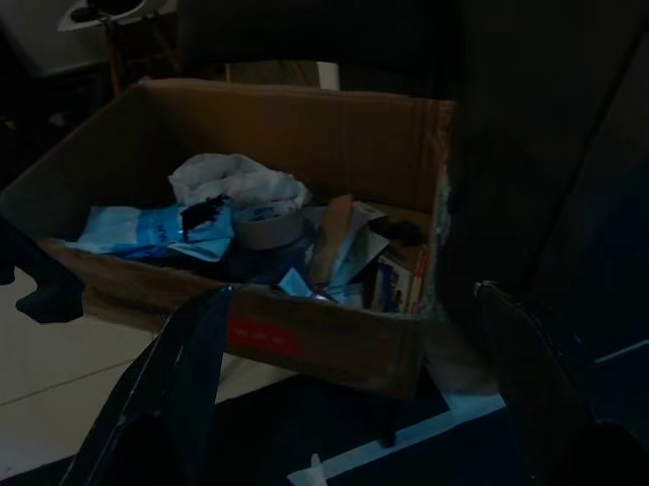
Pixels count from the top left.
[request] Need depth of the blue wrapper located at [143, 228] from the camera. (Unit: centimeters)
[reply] 52.0 cm
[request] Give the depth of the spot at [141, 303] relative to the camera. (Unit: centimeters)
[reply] 46.0 cm
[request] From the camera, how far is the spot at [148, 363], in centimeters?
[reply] 7.4 cm
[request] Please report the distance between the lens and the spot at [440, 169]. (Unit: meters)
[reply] 0.446 m
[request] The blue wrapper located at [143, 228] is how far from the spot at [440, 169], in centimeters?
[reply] 37.2 cm
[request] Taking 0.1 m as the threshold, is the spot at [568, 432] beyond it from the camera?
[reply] no
